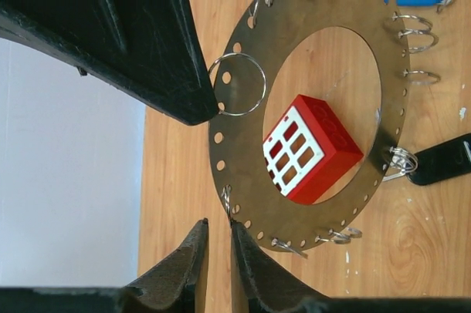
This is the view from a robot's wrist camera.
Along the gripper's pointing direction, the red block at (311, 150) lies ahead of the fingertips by 0.099 metres.
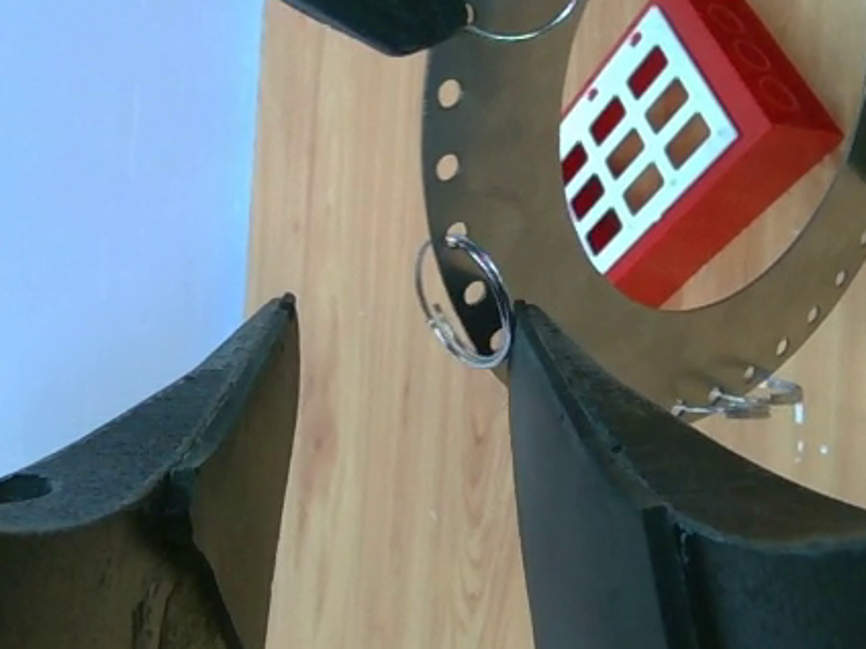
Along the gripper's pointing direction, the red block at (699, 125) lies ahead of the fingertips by 0.097 metres.
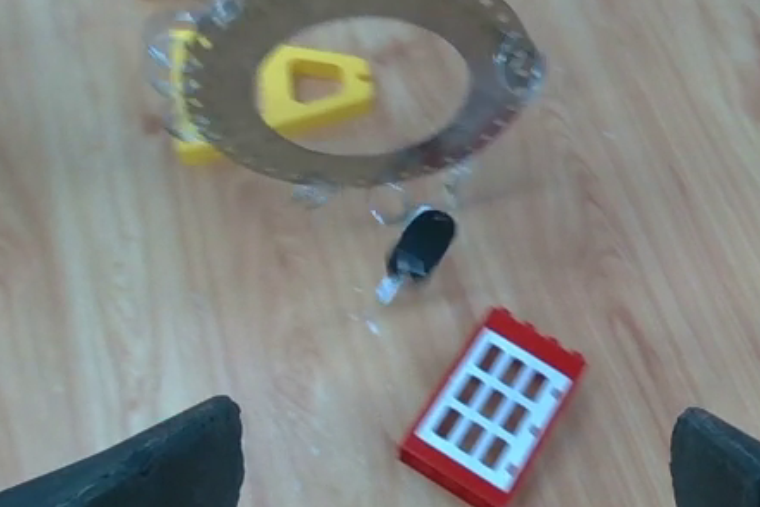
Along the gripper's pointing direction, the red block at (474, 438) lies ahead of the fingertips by 0.122 metres.
